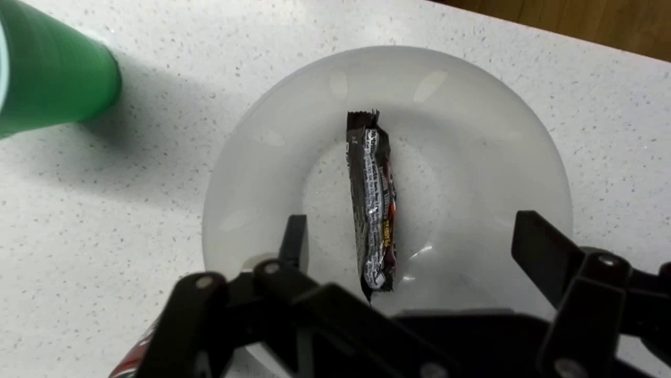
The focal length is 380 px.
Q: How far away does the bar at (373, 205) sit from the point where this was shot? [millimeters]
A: 243 mm
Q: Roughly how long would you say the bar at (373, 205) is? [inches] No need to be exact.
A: 5 in
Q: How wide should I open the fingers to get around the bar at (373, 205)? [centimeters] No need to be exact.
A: 3 cm
